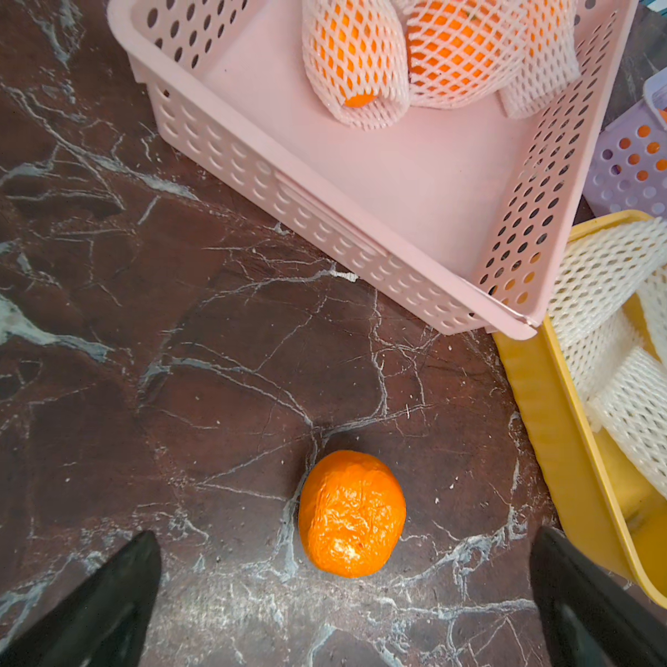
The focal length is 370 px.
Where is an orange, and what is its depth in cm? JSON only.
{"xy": [351, 510], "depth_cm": 20.1}
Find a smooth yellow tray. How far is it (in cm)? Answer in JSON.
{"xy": [651, 557], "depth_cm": 27.9}
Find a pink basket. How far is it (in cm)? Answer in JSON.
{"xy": [440, 200], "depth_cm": 30.4}
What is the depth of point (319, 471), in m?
0.212
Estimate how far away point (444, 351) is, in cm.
28.5
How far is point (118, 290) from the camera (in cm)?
21.8
